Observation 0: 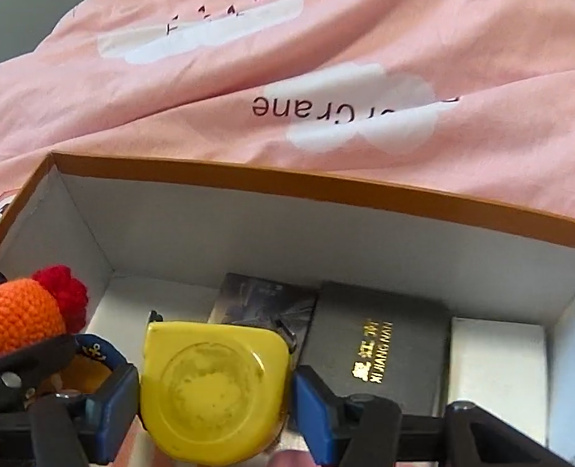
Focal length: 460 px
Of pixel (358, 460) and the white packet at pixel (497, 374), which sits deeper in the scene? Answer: white packet at pixel (497, 374)
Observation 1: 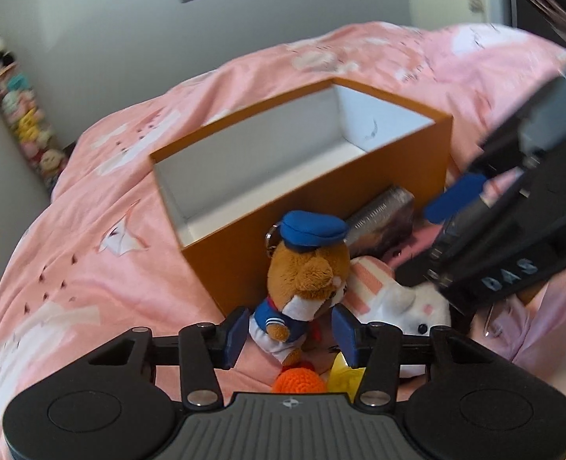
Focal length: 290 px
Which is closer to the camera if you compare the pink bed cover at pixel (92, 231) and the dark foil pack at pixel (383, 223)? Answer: dark foil pack
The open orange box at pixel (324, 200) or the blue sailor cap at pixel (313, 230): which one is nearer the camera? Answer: blue sailor cap
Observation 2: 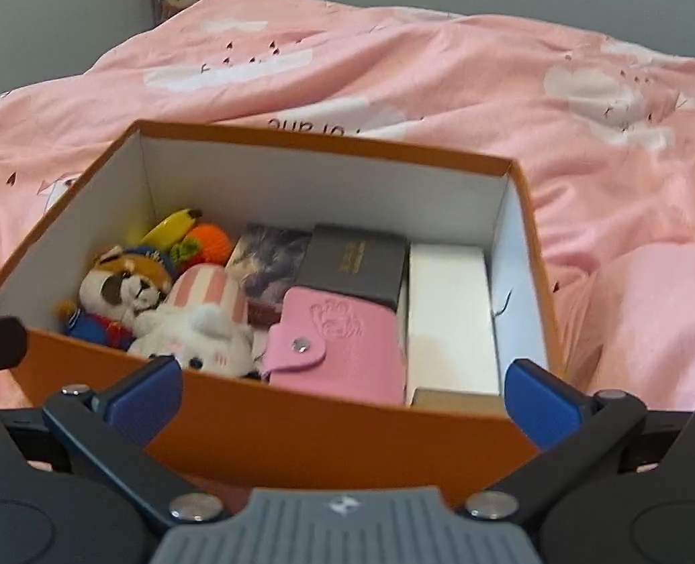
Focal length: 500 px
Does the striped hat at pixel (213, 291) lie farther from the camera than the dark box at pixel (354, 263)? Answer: No.
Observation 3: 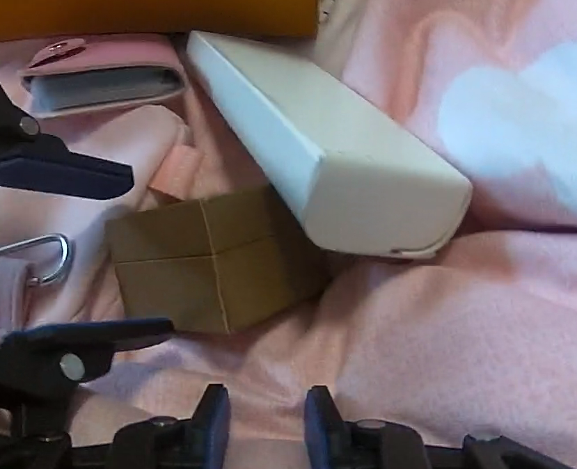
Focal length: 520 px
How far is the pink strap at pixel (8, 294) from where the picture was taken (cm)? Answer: 17.9
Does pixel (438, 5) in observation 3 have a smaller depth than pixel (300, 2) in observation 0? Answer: Yes.
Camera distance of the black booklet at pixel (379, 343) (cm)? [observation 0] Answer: 23.1
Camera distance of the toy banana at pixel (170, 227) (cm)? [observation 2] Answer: 36.5
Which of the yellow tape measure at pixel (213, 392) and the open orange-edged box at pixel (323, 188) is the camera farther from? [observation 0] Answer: open orange-edged box
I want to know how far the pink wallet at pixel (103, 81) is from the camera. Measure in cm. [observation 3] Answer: 21.8
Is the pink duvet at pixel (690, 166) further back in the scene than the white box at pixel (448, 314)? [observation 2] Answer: Yes.
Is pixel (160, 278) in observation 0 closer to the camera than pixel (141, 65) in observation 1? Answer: Yes.
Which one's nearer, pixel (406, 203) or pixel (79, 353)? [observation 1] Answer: pixel (79, 353)
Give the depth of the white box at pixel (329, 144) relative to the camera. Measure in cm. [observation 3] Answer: 14.5
